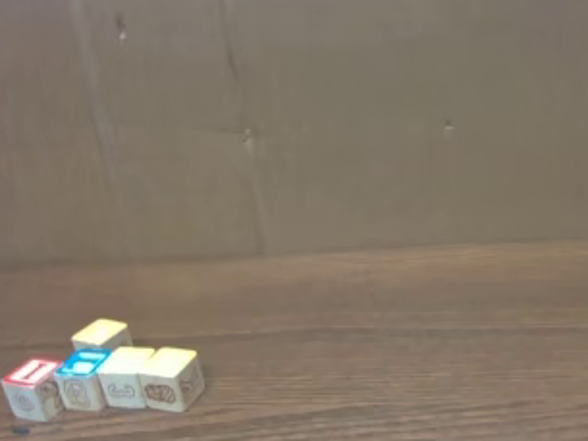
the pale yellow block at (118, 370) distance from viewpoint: 41.9 centimeters
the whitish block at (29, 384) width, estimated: 3.5 centimeters
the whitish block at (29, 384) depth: 41.3 centimeters
